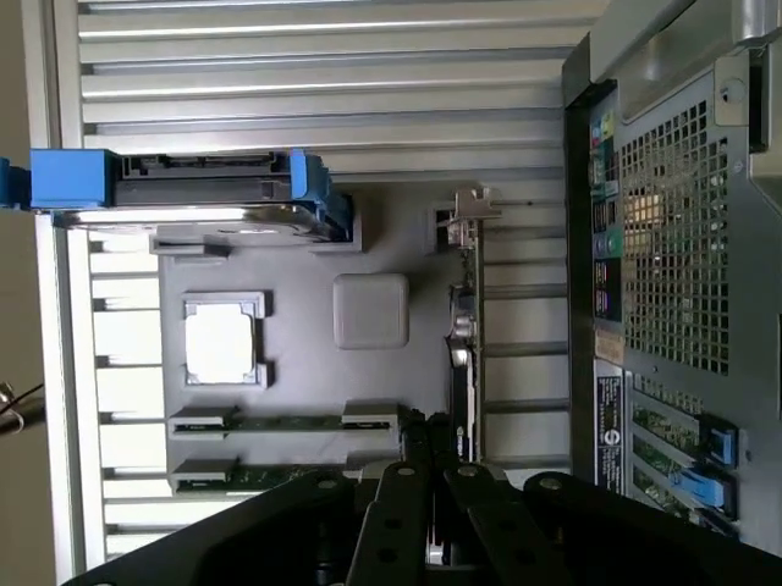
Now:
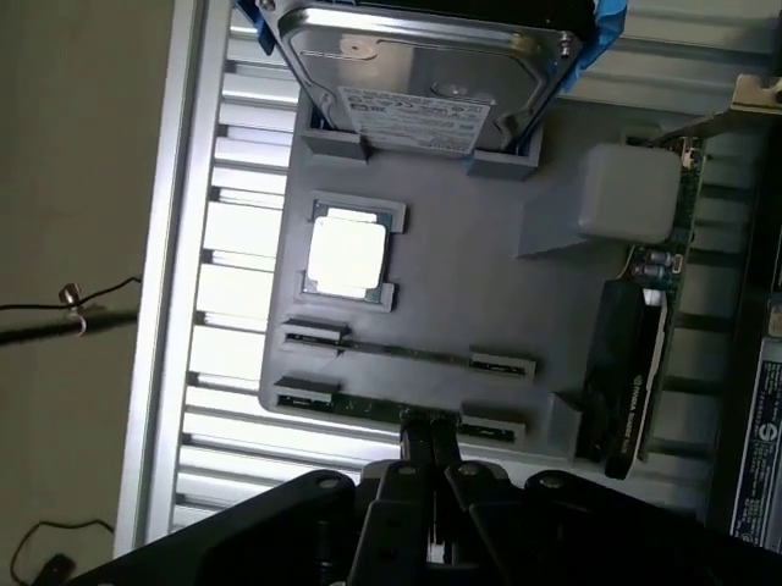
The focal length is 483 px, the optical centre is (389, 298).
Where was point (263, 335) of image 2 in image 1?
[163, 424]
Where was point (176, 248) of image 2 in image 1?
[73, 361]
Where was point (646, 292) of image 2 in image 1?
[456, 354]
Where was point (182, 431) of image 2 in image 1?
[105, 523]
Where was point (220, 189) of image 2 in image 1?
[103, 299]
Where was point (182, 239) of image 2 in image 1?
[75, 352]
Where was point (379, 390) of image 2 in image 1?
[274, 455]
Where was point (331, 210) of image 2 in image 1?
[200, 308]
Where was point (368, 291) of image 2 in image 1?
[245, 374]
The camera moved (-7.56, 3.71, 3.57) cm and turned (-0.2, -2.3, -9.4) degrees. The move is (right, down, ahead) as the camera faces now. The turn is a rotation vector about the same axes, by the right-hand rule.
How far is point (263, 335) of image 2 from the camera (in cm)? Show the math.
Same point in image 1: (163, 424)
Lens distortion: small
With the camera's turn undone = (163, 424) rotated by (0.2, 2.3, 9.4) degrees = (169, 384)
Disparity in x = 169 - 263 = -94 px
Pixels from centre = 169 - 389 = -220 px
Depth = (focal length * move right - pixels from centre * move ahead) / disparity = (483 * (-7.56) - (-220) * 3.57) / (-94) = (-3651.48 - (-785.4)) / (-94) = -2866.08 / (-94) = 30.5 cm
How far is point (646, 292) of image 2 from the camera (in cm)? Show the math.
Same point in image 1: (456, 354)
Lens distortion: small
With the camera's turn undone = (456, 354) rotated by (0.2, 2.3, 9.4) degrees = (466, 364)
Disparity in x = 466 - 646 = -180 px
Pixels from centre = 466 - 389 = 77 px
Depth = (focal length * move right - pixels from centre * move ahead) / disparity = (483 * (-7.56) - 77 * 3.57) / (-180) = (-3651.48 - 274.89) / (-180) = -3926.37 / (-180) = 21.8 cm
